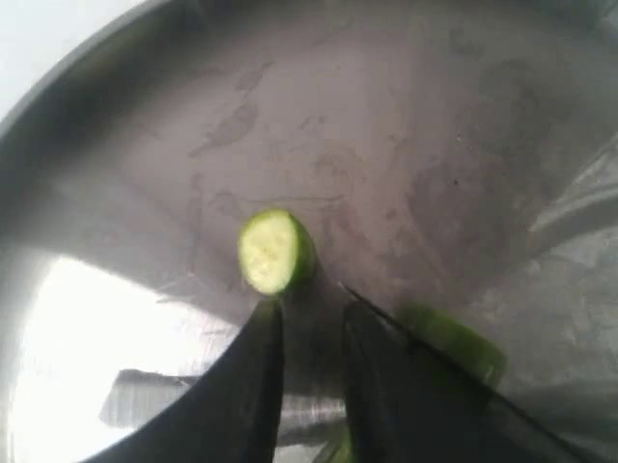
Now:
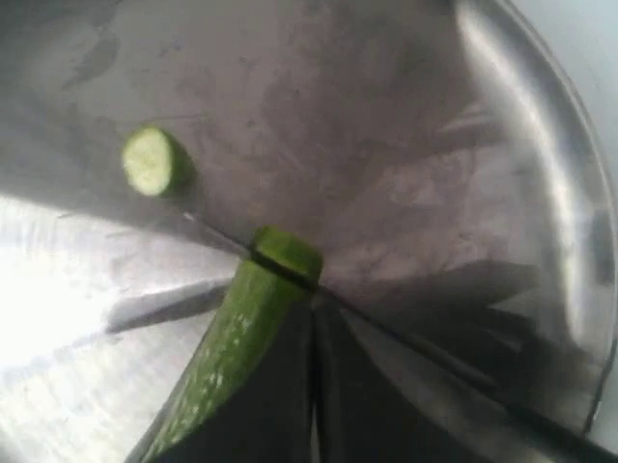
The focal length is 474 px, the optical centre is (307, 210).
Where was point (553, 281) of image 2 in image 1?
out of view
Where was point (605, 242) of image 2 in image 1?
out of view
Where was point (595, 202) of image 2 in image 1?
out of view
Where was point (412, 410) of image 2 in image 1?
on the gripper
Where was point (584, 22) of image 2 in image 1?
out of view
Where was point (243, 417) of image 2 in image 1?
on the gripper
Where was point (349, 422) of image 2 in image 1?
on the gripper
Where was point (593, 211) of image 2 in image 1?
out of view
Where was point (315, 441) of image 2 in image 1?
on the gripper
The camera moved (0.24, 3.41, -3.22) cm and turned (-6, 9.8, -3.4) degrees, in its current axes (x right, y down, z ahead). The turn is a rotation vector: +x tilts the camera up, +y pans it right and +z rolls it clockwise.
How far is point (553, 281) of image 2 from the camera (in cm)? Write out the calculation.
Same point in image 1: out of view, so can't triangulate
Depth by eye: about 19.0 cm
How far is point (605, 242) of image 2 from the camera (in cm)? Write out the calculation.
Same point in image 1: out of view, so can't triangulate
Depth by eye: about 20.3 cm
